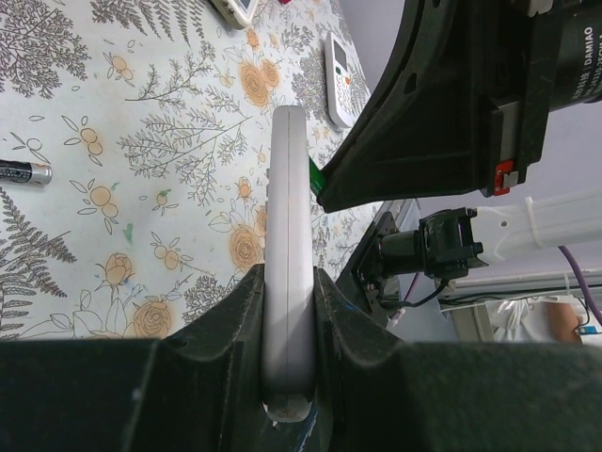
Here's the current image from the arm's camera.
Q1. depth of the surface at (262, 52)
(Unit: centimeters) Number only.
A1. 39.6

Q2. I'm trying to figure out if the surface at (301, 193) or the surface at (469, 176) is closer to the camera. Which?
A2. surface at (301, 193)

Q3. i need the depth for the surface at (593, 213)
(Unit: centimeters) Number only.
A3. 38.0

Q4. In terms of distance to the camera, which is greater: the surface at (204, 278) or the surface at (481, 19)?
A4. surface at (204, 278)

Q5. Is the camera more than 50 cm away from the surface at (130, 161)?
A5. No

